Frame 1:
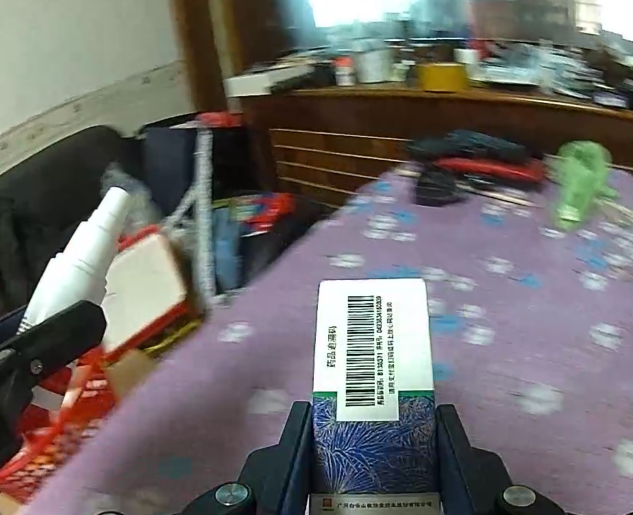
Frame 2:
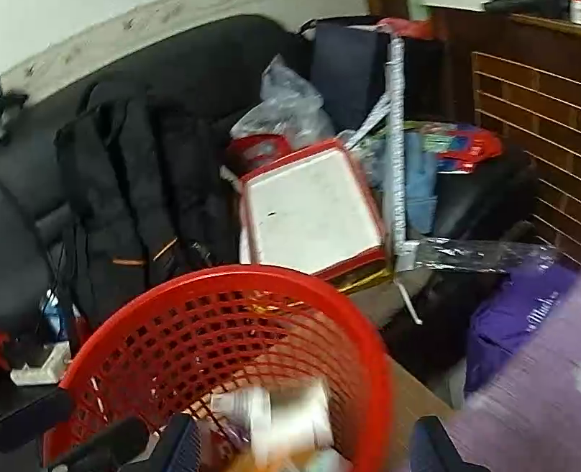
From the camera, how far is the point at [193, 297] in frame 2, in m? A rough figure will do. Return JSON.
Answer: {"answer_m": 0.30}
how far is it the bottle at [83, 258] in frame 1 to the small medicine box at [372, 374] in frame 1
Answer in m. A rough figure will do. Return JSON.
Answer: {"answer_m": 0.12}
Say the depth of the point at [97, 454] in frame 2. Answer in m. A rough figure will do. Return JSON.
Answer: {"answer_m": 0.14}
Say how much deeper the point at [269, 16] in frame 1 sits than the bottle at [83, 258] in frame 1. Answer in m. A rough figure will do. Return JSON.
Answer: {"answer_m": 1.01}
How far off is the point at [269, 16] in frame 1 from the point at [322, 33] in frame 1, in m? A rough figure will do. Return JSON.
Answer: {"answer_m": 0.19}
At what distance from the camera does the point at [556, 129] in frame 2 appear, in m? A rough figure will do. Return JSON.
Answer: {"answer_m": 0.80}
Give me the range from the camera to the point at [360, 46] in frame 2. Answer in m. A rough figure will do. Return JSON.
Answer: {"answer_m": 0.92}
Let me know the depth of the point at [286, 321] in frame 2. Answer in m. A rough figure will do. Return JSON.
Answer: {"answer_m": 0.29}
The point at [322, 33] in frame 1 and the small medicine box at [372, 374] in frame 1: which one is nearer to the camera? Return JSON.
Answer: {"answer": "small medicine box at [372, 374] in frame 1"}
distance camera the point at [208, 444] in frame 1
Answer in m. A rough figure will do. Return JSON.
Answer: {"answer_m": 0.26}
